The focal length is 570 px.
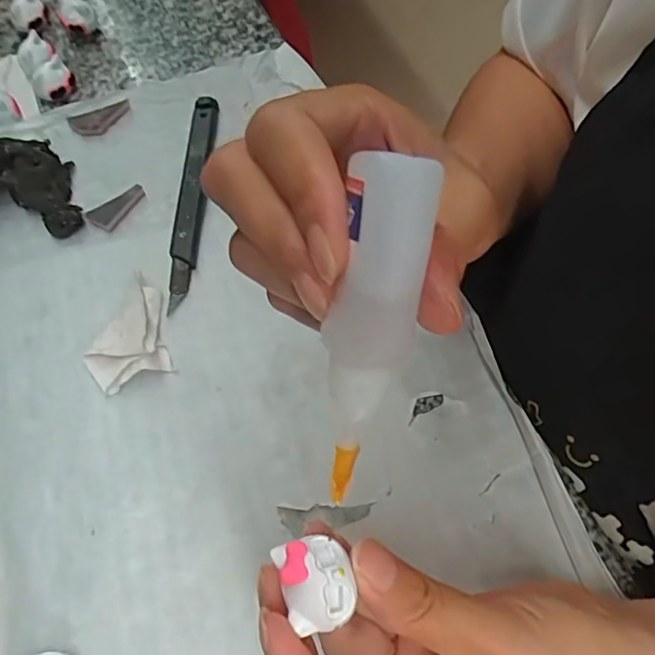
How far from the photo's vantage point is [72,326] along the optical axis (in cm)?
29.7

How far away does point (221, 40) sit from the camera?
15.35 inches

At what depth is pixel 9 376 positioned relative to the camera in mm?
286

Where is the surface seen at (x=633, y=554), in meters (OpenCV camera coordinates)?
(0.141, 0.105, 0.261)

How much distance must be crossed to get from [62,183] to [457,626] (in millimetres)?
303

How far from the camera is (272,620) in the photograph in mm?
153

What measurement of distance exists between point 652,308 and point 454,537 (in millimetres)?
125

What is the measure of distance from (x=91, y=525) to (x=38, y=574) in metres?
0.028

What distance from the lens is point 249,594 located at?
0.781 feet

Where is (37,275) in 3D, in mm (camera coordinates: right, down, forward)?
(-159, -29, 312)

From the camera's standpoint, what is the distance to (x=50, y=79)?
1.172 ft

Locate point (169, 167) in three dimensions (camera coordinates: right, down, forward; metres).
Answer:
(-0.096, -0.097, 0.343)

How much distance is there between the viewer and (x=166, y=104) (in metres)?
0.368

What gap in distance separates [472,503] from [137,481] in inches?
6.05

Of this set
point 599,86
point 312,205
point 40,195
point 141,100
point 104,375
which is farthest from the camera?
point 141,100

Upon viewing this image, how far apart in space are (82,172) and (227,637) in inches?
10.57

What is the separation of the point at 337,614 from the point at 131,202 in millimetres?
257

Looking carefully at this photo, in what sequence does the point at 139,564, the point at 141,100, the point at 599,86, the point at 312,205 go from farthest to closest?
the point at 141,100 → the point at 139,564 → the point at 599,86 → the point at 312,205

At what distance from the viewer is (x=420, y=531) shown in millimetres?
251

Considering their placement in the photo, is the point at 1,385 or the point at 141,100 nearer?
the point at 1,385

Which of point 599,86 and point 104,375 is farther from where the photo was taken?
point 104,375

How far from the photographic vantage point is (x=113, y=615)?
9.35 inches

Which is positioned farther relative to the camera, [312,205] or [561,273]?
[561,273]
